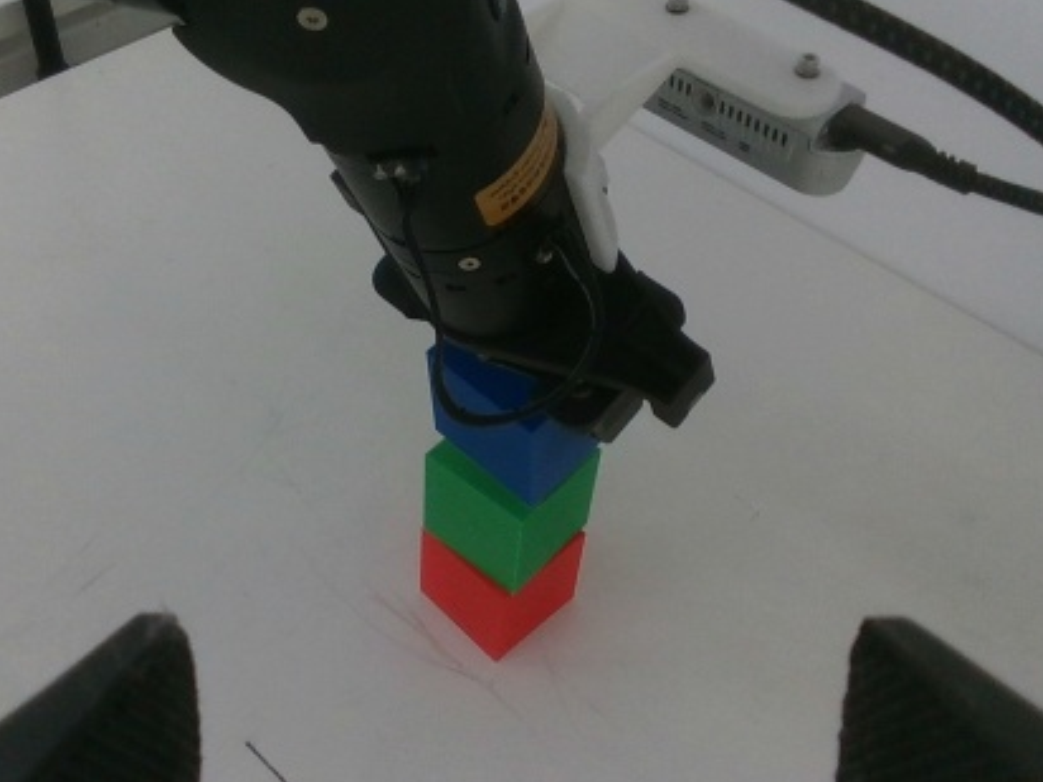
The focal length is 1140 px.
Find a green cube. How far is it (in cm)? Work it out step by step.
Location: (507, 535)
Edges: (423, 512), (584, 523)
Size in pixels = √((584 - 423)² + (523 - 512)²) = 161 px
Actual size ≈ 6.7 cm
Depth = focal length · actual size / size in pixels = 1140 · 6.7 / 161 = 47.4 cm
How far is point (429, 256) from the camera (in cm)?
28.6
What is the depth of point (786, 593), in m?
0.534
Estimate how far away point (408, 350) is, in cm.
62.4
